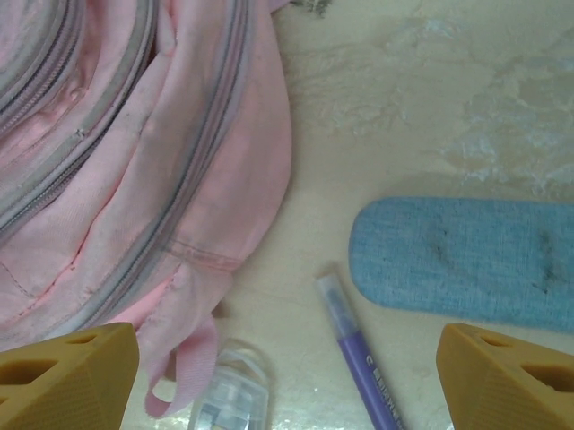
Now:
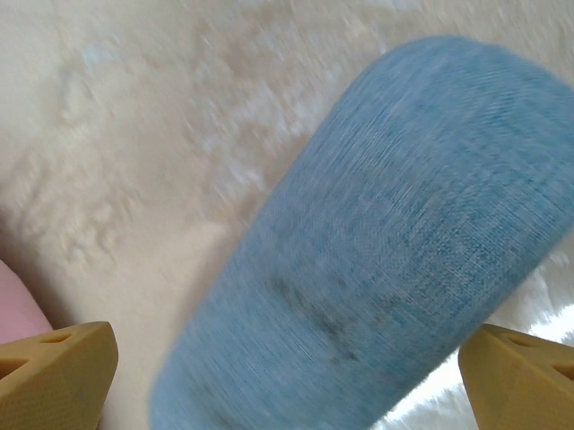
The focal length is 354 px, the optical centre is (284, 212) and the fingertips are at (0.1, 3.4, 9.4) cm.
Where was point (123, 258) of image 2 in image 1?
[364, 145]
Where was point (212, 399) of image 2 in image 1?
[443, 237]
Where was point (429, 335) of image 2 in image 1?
out of view
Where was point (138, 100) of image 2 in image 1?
[447, 69]
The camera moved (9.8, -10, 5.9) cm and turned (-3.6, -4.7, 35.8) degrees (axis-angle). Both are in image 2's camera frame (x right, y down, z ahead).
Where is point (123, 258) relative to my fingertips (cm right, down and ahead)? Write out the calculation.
Match in image 1: (364, 145)
Lens distortion: small
Without the rotation = (364, 145) rotated by (3.6, 4.7, -35.8) degrees = (331, 77)
Parallax in x = 331 - 123 = 208 px
Pixels from centre = 331 - 284 = 47 px
Depth = (focal length × move right - pixels from centre × move ahead) / parallax = (354 × 9.8 - 47 × 5.9) / 208 = (3469.2 - 277.3) / 208 = 3191.9 / 208 = 15.3 cm
Right of the camera = (x - centre x) × depth / focal length = (123 - 284) × 15.3 / 354 = -7.0 cm
Down from the camera = (y - centre y) × depth / focal length = (258 - 212) × 15.3 / 354 = 2.0 cm
From the fingertips = (right, down, depth) - fingertips = (-7.0, 2.0, 15.3) - (0.1, 3.4, 9.4) = (-7.1, -1.4, 5.9) cm
Between the fingers? no
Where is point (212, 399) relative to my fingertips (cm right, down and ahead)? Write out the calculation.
Match in image 1: (443, 237)
Lens distortion: small
Without the rotation = (443, 237) rotated by (3.6, 4.7, -35.8) degrees = (455, 105)
Parallax in y = 105 - 399 = -294 px
Pixels from centre = 105 - 212 = -107 px
Depth = (focal length × move down - pixels from centre × move ahead) / parallax = (354 × (-10) - (-107) × 5.9) / (-294) = (-3540 - (-631.3)) / (-294) = -2908.7 / (-294) = 9.9 cm
Right of the camera = (x - centre x) × depth / focal length = (212 - 284) × 9.9 / 354 = -2.0 cm
Down from the camera = (y - centre y) × depth / focal length = (399 - 212) × 9.9 / 354 = 5.2 cm
From the fingertips = (right, down, depth) - fingertips = (-2.0, 5.2, 9.9) - (0.1, 3.4, 9.4) = (-2.1, 1.8, 0.5) cm
Between the fingers? no
